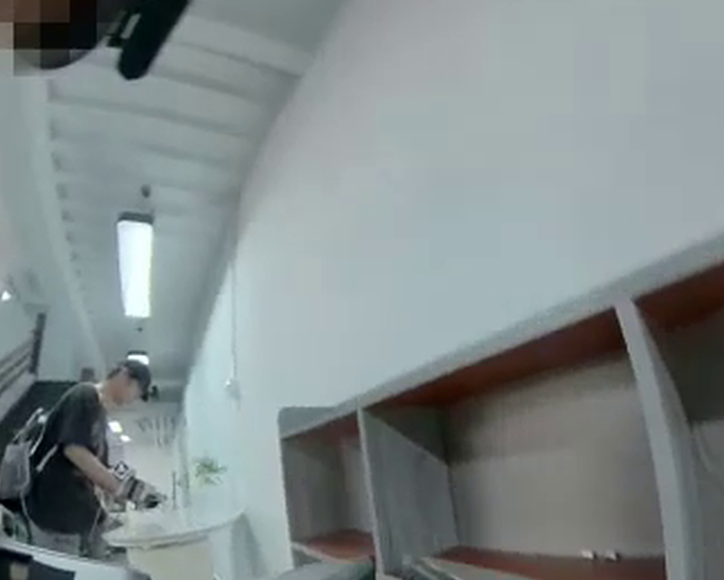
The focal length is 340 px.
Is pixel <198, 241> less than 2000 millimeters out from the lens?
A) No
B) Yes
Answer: A
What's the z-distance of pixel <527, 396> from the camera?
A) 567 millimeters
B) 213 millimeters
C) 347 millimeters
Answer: C
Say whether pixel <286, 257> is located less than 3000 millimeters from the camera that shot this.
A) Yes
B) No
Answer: A
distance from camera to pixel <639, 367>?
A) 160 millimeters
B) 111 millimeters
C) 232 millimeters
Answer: A
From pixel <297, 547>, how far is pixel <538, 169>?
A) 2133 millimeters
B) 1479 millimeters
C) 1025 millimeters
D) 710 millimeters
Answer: D
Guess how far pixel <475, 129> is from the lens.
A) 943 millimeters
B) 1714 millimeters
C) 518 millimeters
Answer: C
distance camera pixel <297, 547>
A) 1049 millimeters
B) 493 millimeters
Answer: B
